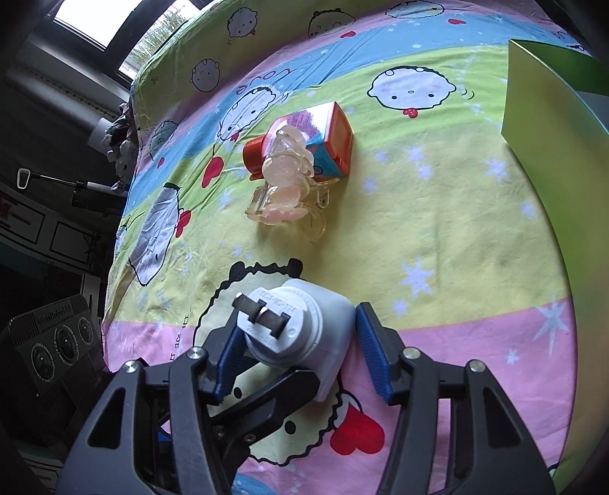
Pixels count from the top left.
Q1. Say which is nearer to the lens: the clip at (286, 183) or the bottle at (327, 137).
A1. the clip

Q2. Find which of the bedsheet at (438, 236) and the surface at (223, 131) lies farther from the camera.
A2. the surface at (223, 131)

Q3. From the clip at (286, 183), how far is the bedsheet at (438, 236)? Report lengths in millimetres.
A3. 85 millimeters

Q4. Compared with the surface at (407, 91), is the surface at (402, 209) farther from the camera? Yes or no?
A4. no

